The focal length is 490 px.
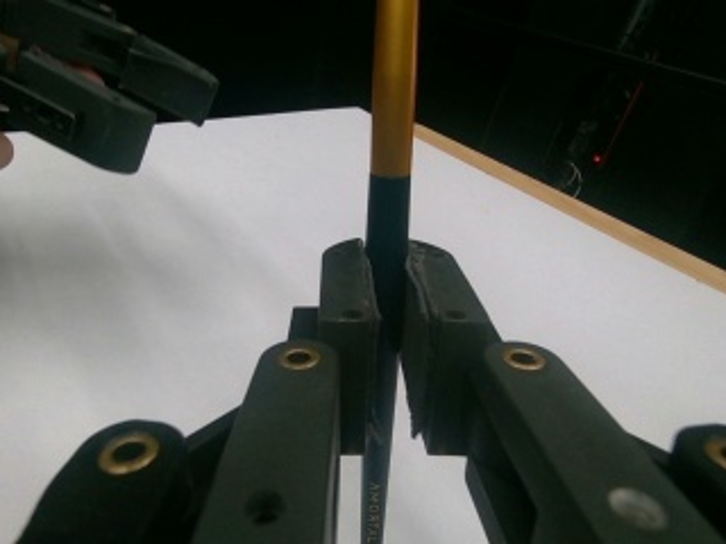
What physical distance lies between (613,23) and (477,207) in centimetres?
166.8

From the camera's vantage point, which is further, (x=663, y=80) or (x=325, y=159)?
(x=663, y=80)

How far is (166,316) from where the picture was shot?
24.0 cm

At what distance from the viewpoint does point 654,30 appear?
1648mm

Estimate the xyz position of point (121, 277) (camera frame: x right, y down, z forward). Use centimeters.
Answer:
(-12.9, 0.3, 25.8)

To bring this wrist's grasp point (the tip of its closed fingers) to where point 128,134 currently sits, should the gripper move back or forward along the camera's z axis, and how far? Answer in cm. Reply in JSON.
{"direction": "forward", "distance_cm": 4.0}

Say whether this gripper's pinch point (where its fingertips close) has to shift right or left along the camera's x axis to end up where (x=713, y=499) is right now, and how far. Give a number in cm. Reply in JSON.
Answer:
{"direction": "right", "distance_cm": 3.3}

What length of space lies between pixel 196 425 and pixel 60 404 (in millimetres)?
54

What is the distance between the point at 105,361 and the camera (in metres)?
0.210

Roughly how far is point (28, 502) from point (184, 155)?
29.8 cm

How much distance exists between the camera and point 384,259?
0.093 m

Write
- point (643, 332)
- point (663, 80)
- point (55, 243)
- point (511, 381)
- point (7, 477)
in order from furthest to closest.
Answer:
1. point (663, 80)
2. point (643, 332)
3. point (55, 243)
4. point (7, 477)
5. point (511, 381)

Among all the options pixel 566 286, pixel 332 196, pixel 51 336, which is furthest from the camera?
pixel 332 196

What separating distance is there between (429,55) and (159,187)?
1272 mm

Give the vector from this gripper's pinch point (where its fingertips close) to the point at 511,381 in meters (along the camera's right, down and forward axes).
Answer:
(0.015, 0.006, -0.046)

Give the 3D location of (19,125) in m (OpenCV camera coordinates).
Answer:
(-0.108, -0.046, 0.149)

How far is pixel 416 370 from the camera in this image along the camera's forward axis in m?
0.087

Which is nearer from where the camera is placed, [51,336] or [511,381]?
[511,381]

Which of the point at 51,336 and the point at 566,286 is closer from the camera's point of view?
the point at 51,336

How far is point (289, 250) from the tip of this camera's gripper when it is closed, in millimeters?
204

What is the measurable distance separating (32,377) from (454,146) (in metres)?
0.515

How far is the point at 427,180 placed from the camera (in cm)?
44.3

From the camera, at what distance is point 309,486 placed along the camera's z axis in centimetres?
4.9

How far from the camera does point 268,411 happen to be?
0.060 metres

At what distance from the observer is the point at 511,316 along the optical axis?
11.58 inches

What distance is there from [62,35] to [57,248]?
0.123 m

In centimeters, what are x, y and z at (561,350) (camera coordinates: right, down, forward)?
(10.9, 4.3, 27.5)
